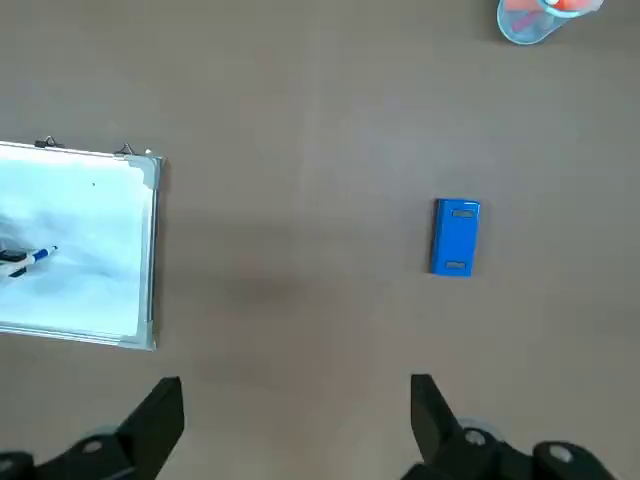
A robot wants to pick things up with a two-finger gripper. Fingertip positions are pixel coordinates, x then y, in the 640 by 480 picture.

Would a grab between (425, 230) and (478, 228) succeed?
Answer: Yes

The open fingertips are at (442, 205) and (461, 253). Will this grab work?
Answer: No

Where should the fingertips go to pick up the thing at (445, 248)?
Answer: [[423, 224], [482, 229]]

